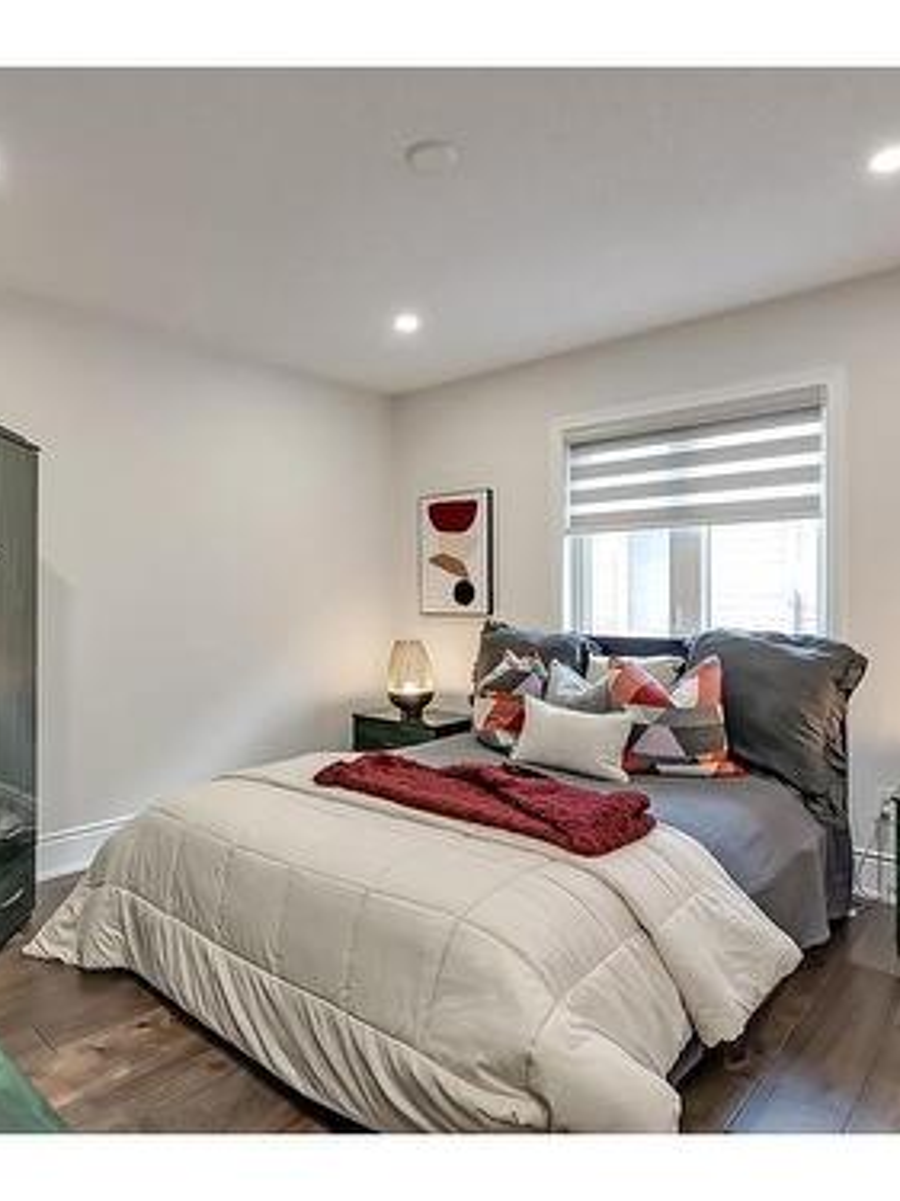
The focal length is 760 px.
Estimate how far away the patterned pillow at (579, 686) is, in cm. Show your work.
Opposite edges: (546, 680), (609, 701)
Real span ≈ 26.0 cm
Span in the image = √((609 − 546)² + (701 − 680)²) = 66 px
Distance = focal length × real span / span in the image = 760 × 26.0 / 66 = 299.4 cm
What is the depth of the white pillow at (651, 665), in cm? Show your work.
Opposite edges: (587, 664), (679, 673)
Real span ≈ 36.8 cm
Span in the image = √((679 − 587)² + (673 − 664)²) = 92 px
Distance = focal length × real span / span in the image = 760 × 36.8 / 92 = 304.0 cm
